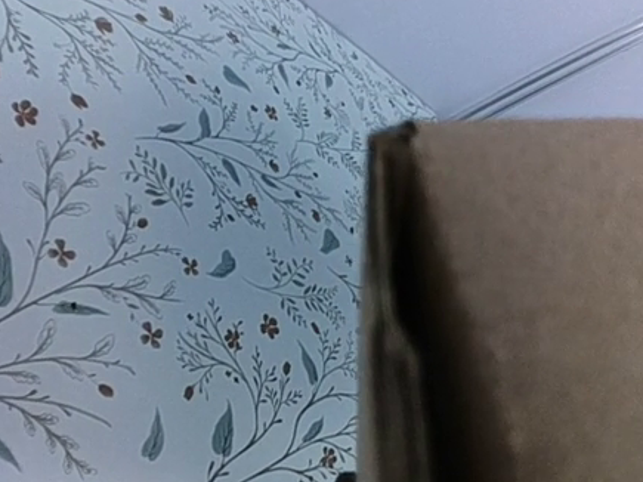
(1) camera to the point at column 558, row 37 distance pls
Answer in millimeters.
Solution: 749 mm
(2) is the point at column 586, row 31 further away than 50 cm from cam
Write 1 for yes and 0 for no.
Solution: 1
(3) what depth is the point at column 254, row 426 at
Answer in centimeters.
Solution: 27.9 cm
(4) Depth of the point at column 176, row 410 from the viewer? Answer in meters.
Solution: 0.243 m
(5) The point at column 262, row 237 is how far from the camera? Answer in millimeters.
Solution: 357 mm
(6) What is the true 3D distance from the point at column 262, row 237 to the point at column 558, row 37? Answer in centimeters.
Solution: 68.6 cm
